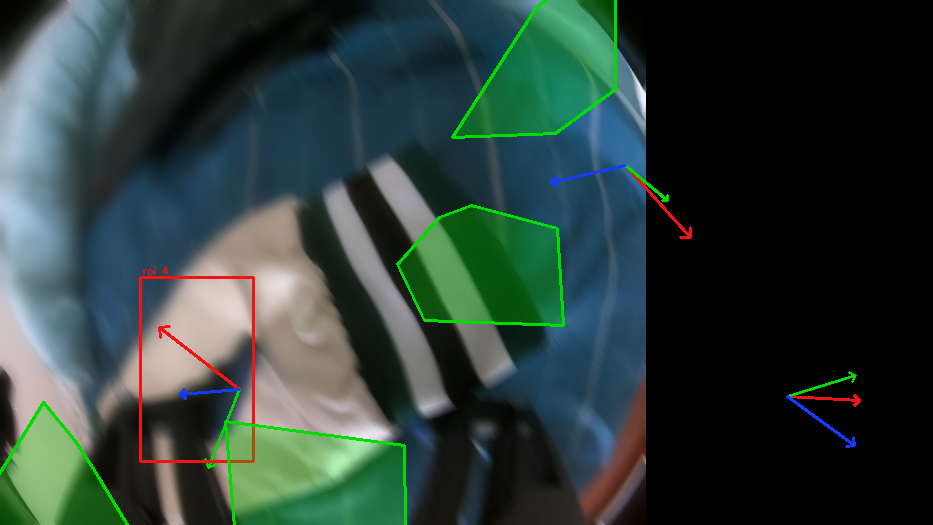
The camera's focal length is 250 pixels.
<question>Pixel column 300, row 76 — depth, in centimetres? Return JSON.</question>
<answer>{"result_cm": 10.0}</answer>
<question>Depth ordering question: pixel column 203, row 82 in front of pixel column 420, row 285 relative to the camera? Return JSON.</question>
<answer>{"result": false}</answer>
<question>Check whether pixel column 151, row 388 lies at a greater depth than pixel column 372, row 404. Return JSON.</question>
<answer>{"result": true}</answer>
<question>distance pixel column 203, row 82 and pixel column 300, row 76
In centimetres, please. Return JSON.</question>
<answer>{"result_cm": 6.5}</answer>
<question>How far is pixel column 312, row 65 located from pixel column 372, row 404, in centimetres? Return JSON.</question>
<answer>{"result_cm": 15.4}</answer>
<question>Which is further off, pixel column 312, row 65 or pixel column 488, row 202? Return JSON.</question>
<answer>{"result": "pixel column 312, row 65"}</answer>
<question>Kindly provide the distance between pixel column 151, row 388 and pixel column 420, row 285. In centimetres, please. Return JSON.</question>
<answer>{"result_cm": 18.9}</answer>
